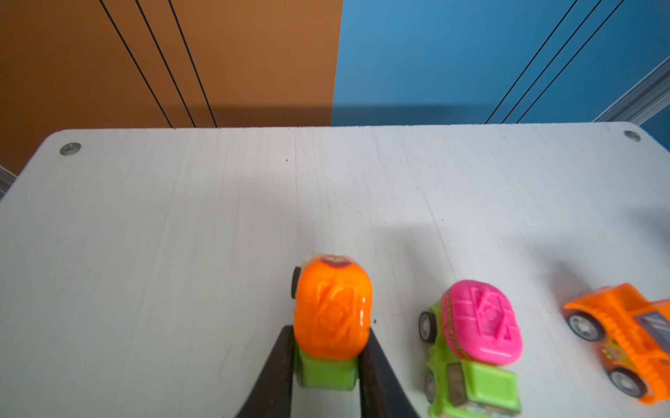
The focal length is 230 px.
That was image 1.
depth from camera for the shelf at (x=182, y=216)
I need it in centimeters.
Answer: 14.3 centimetres
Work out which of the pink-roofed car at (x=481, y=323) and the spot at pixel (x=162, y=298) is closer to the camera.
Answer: the pink-roofed car at (x=481, y=323)
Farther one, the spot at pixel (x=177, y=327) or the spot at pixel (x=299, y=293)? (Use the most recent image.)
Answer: the spot at pixel (x=177, y=327)
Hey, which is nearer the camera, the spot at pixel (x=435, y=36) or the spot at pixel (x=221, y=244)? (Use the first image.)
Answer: the spot at pixel (x=221, y=244)
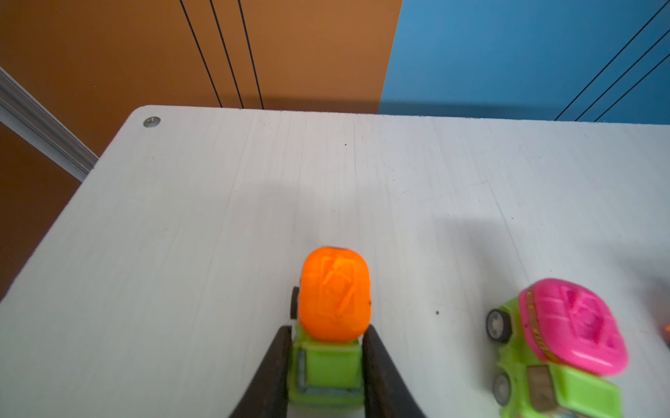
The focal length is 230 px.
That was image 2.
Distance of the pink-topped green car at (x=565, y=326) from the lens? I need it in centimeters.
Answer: 8.2 centimetres
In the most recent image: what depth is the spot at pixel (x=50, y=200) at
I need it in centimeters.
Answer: 46.5 centimetres
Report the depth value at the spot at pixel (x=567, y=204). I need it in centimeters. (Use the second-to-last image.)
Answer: 16.8 centimetres
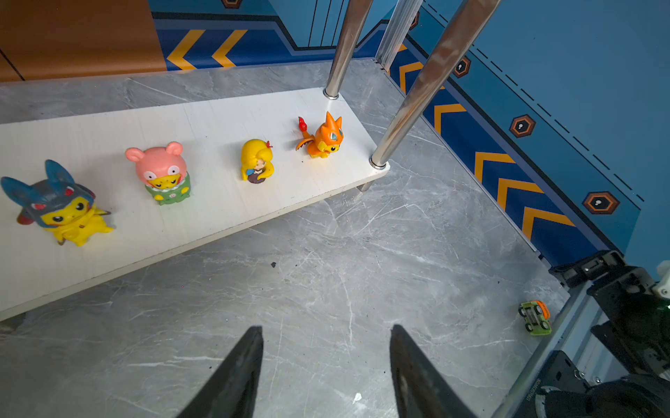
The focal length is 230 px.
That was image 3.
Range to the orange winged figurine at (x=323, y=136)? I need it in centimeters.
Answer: 31.1 centimetres
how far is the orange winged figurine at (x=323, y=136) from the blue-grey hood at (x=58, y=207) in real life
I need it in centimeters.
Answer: 25.9 centimetres
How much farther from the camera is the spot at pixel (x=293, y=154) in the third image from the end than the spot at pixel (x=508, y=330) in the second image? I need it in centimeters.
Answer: 7.4 centimetres
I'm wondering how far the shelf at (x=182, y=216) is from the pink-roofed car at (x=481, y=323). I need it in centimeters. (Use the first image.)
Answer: 16.1 centimetres
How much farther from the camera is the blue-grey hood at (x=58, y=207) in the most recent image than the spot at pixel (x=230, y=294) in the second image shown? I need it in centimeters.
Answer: 7.0 centimetres
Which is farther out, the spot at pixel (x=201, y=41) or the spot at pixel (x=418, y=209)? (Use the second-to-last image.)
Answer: the spot at pixel (x=201, y=41)
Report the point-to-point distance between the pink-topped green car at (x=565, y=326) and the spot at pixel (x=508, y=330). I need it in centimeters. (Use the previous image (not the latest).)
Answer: 2.3 centimetres
